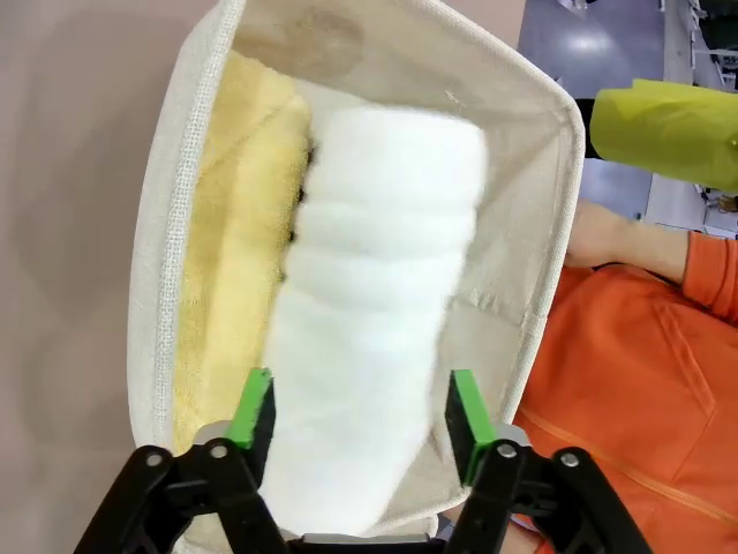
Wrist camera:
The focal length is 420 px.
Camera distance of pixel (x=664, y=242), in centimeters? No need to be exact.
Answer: About 43 cm
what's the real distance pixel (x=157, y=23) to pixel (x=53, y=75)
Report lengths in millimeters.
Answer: About 75 mm
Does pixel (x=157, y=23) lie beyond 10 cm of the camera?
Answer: Yes
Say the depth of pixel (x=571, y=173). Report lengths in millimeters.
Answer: About 240 mm
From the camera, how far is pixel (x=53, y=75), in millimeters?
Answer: About 178 mm
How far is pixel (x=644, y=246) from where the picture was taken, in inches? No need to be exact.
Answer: About 17 in
